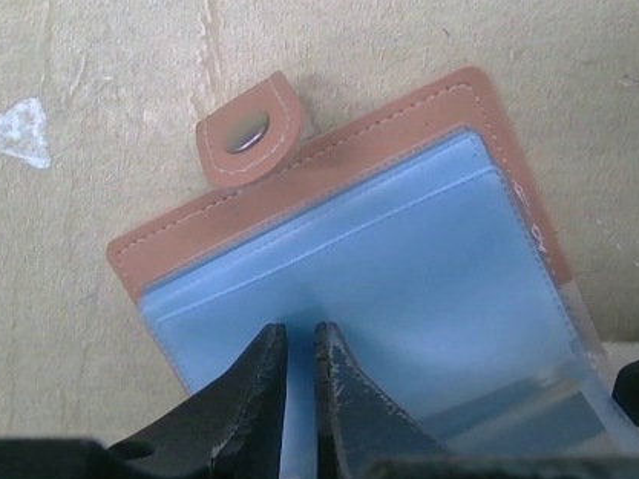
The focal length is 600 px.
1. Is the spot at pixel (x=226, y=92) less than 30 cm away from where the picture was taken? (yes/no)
yes
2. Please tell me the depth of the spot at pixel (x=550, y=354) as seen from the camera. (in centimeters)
about 14.0 cm
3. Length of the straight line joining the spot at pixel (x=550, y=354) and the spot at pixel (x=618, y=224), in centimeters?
about 3.6 cm
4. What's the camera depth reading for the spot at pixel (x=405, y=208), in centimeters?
about 13.5 cm
